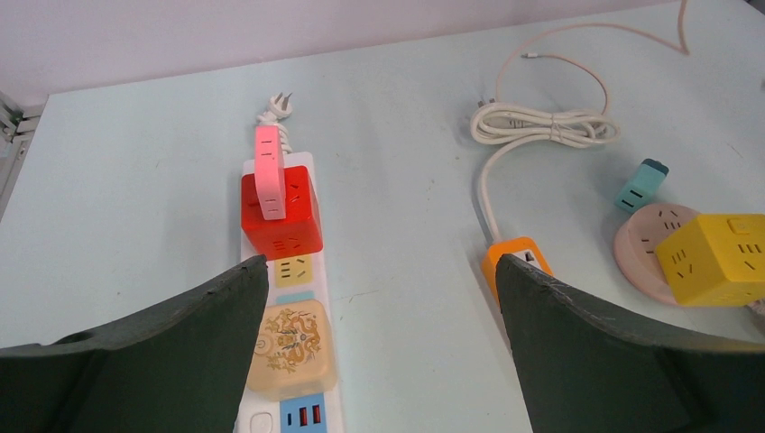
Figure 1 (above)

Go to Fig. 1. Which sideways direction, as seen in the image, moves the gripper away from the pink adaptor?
left
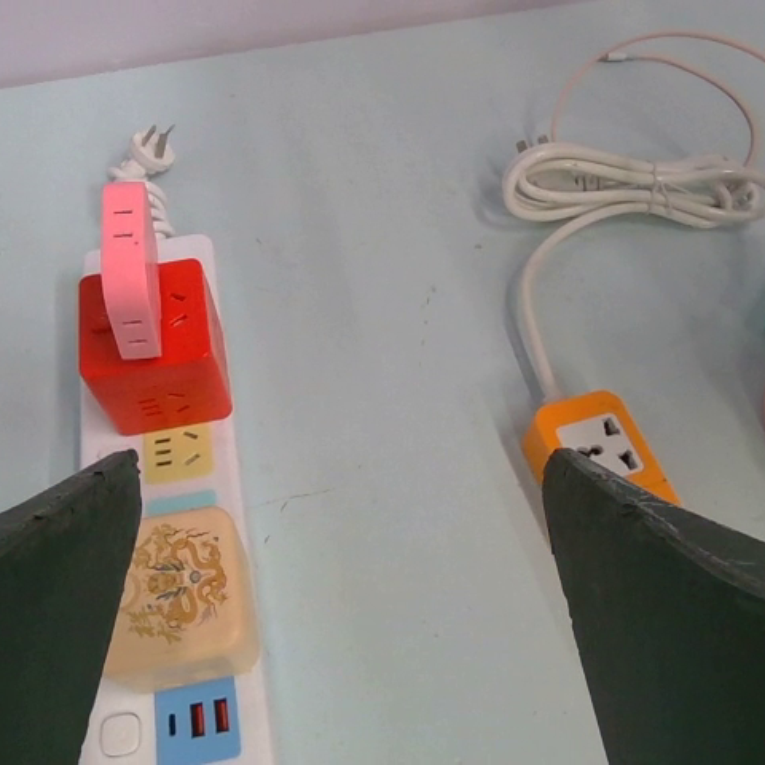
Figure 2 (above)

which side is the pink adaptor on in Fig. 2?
left
